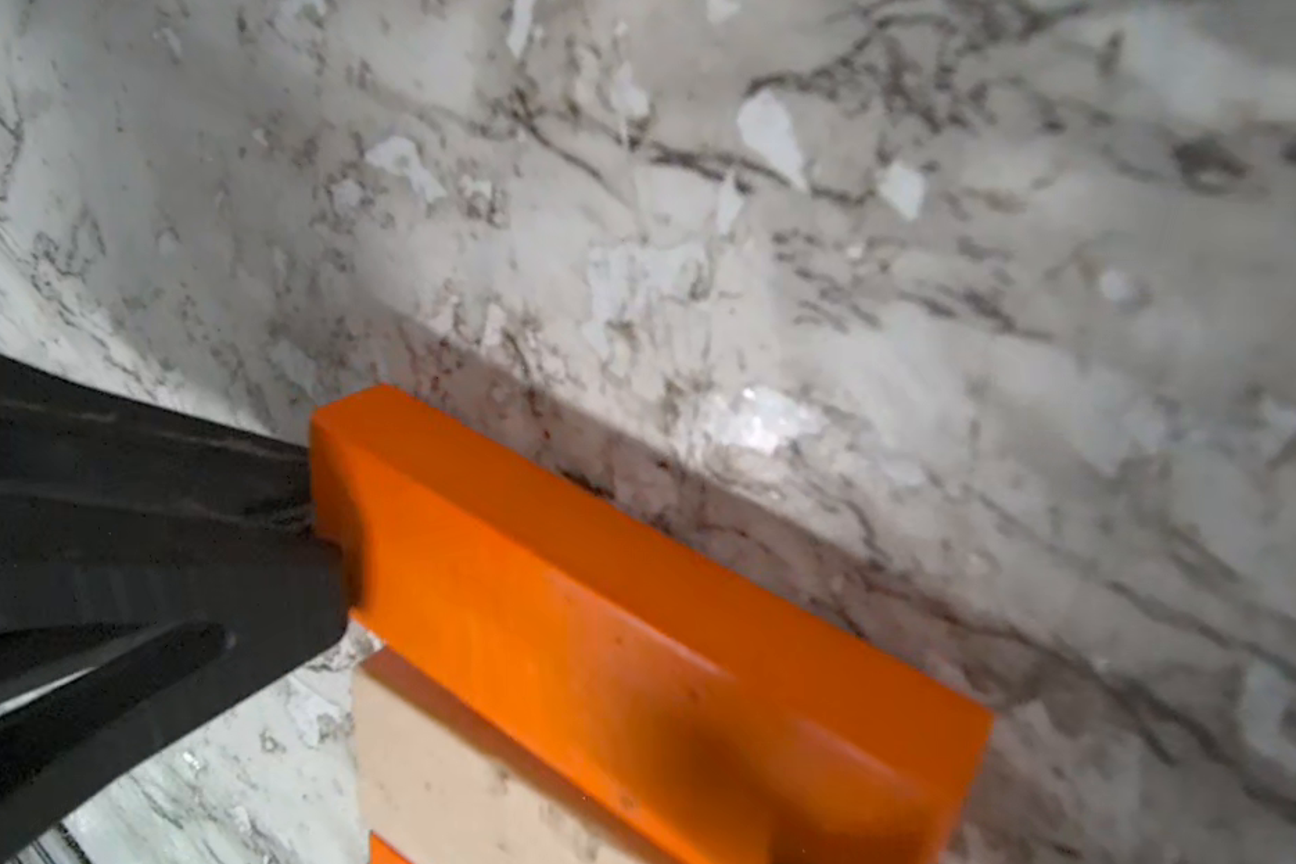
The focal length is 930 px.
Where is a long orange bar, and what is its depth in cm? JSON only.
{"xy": [739, 727], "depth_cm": 9.1}
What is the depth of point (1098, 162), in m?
0.074
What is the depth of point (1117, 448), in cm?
7.9
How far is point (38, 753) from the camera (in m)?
0.113
